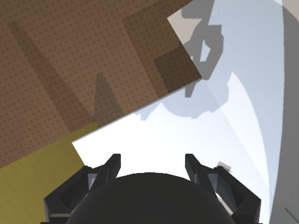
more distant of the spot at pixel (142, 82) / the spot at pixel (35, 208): the spot at pixel (142, 82)
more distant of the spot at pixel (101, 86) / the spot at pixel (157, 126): the spot at pixel (101, 86)
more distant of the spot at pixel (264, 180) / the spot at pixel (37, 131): the spot at pixel (37, 131)
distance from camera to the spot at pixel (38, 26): 0.883m
